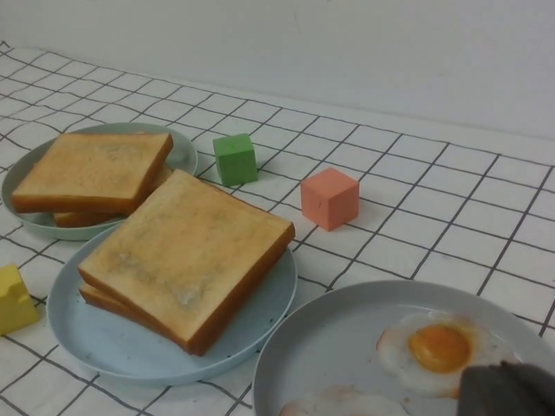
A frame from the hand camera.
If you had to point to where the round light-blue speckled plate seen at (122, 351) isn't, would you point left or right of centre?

right

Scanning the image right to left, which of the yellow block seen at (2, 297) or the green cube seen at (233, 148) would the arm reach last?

the yellow block

